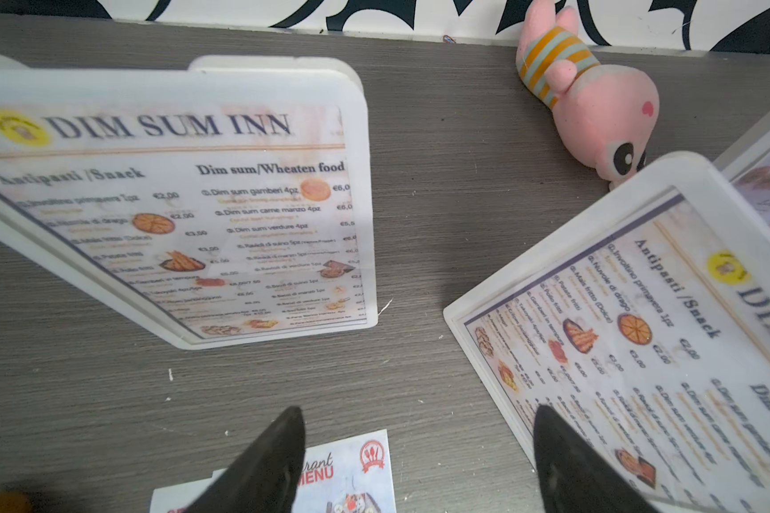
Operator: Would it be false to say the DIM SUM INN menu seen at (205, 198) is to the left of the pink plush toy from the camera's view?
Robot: No
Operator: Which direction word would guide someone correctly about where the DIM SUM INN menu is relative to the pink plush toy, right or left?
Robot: Left
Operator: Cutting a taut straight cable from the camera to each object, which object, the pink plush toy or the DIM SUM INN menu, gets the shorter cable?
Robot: The DIM SUM INN menu
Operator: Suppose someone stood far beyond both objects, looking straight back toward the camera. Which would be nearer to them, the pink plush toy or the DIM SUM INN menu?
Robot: The pink plush toy
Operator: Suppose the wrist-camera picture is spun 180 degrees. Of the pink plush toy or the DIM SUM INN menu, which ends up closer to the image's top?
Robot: The DIM SUM INN menu
